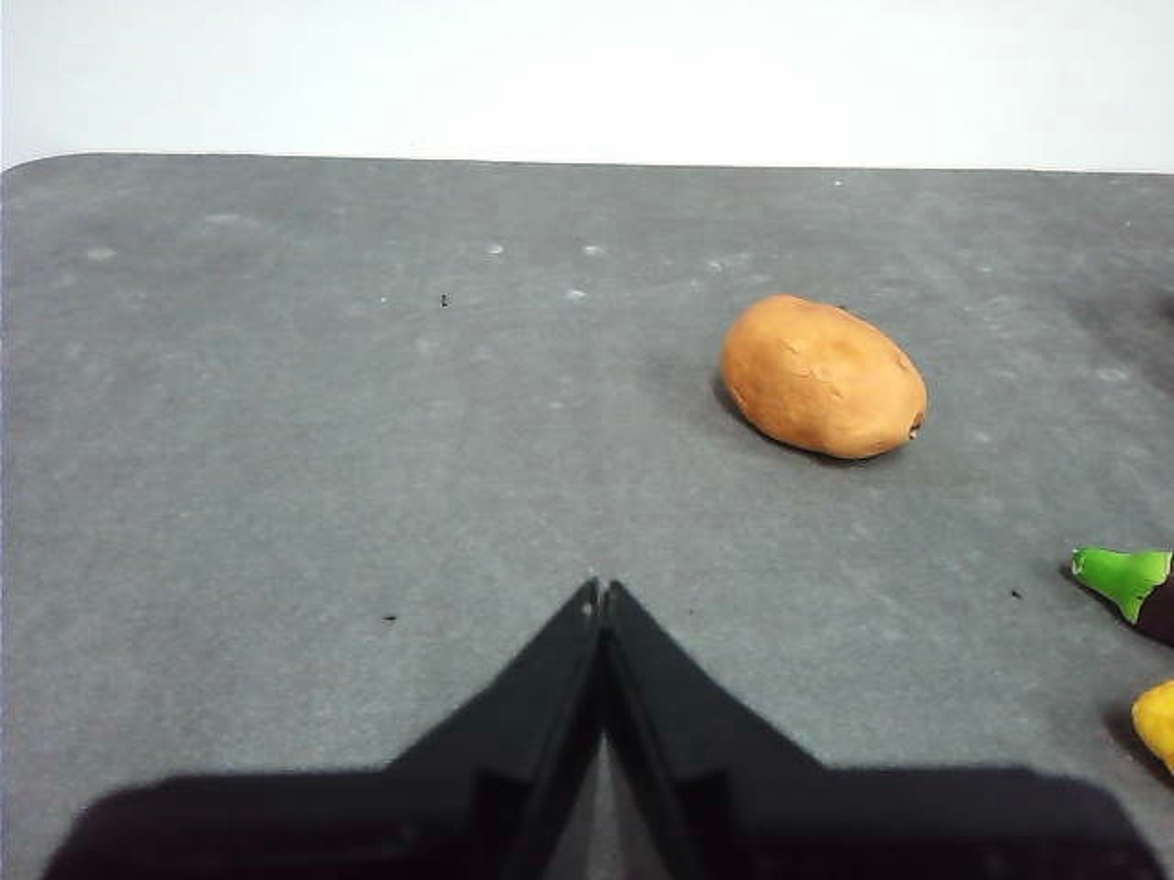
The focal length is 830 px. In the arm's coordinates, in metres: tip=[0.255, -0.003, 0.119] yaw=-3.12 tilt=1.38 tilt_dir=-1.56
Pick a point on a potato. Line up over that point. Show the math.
Potato: pixel (824, 376)
Spot straight below the gripper: below the image
Offset right in the image ≈ 0.093 m
Offset up in the image ≈ 0.202 m
Image right, in the arm's axes = (cos(yaw), sin(yaw)) = (cos(-3.12), sin(-3.12)) = (-1.000, -0.022)
Image up, in the arm's axes = (-sin(yaw), cos(yaw)) = (0.022, -1.000)
Move = offset right × image right + offset up × image up = 0.093 × (-1.000, -0.022) + 0.202 × (0.022, -1.000) = (-0.089, -0.204) m
Goal = tip + move = (0.255, -0.003) + (-0.089, -0.204) = (0.166, -0.207) m
Length of the move = √((-0.089)² + (-0.204)²) = 0.223 m
Lined up before moving (within 0.02 m)? 0.223 ≥ 0.02, so no
